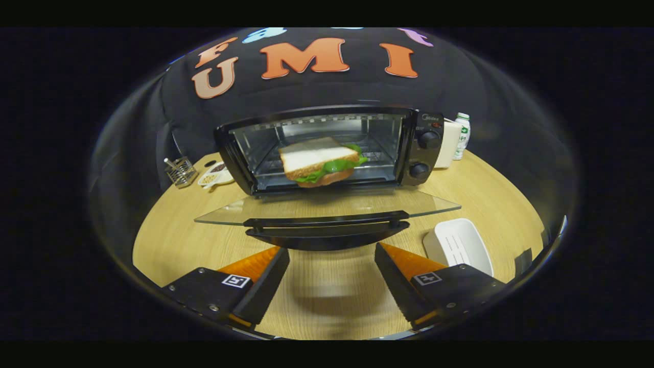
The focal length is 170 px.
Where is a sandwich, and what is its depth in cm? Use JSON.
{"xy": [321, 161], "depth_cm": 24.1}
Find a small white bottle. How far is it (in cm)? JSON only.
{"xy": [462, 116], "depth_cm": 32.4}
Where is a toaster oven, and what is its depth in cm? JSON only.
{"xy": [396, 133], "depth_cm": 25.0}
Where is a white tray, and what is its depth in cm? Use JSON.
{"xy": [452, 242], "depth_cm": 20.9}
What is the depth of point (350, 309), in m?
0.156
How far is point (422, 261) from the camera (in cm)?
10.1
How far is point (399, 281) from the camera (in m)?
0.085
